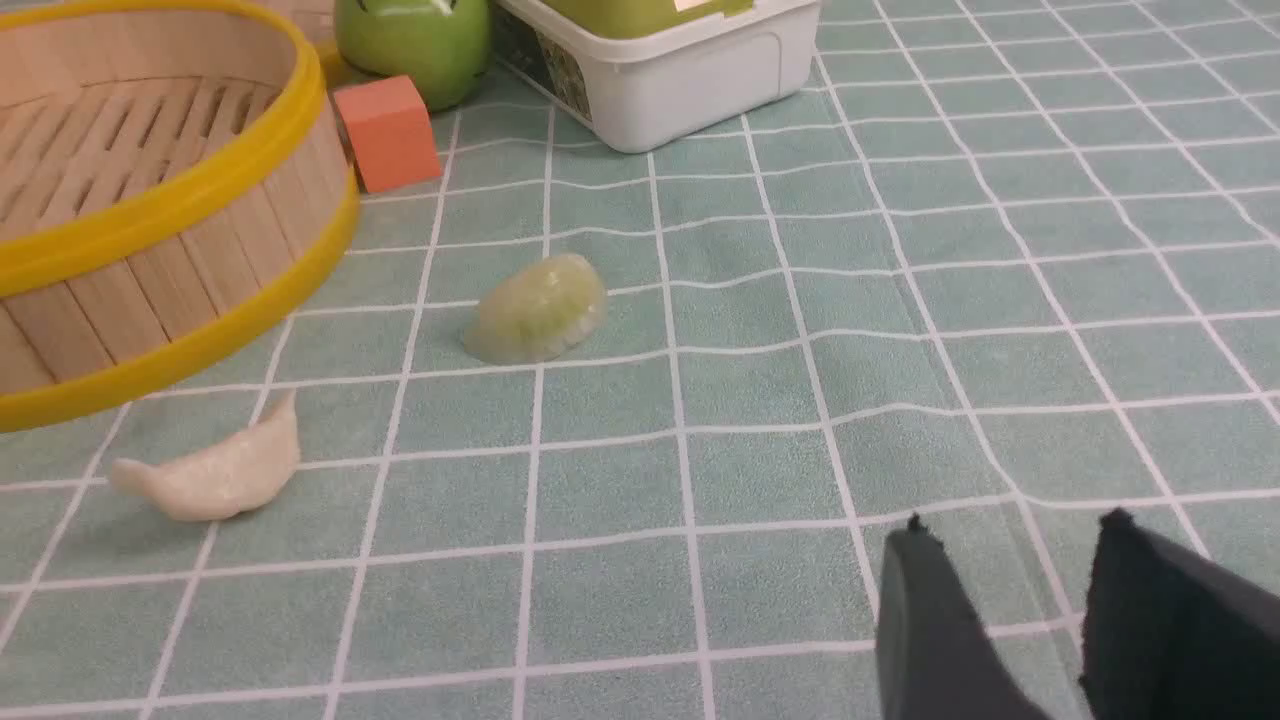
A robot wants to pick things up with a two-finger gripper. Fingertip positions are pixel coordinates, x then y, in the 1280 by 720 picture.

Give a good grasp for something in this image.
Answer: [[84, 523], [360, 460]]

